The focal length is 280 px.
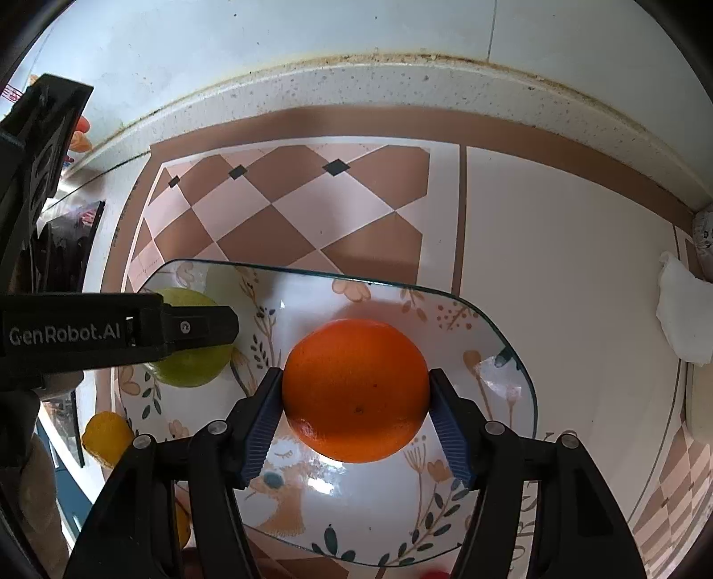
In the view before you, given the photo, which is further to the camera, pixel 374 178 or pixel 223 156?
pixel 223 156

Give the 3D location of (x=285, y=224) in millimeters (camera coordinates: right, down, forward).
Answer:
(-45, -50, 170)

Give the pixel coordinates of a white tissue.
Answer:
[684,311]

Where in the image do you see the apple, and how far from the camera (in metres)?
[192, 369], 0.113 metres

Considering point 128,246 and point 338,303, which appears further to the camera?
point 128,246

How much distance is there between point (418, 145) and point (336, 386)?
160 mm

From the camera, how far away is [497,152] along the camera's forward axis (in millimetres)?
149

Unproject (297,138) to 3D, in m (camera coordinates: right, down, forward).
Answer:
(-0.043, -0.125, 0.180)

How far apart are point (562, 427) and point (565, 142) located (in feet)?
0.67

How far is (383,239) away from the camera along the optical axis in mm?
156

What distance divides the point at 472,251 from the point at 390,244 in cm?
4.8

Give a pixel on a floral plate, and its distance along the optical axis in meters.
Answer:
(472,321), 0.115 meters

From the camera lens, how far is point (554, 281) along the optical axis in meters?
0.13

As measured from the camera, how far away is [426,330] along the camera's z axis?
0.416ft

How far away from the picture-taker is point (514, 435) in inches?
2.42

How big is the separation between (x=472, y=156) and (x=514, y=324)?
11.1cm

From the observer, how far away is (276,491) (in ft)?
0.45

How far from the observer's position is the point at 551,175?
0.14 meters

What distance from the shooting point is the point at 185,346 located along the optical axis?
0.309ft

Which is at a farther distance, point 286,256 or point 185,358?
point 286,256
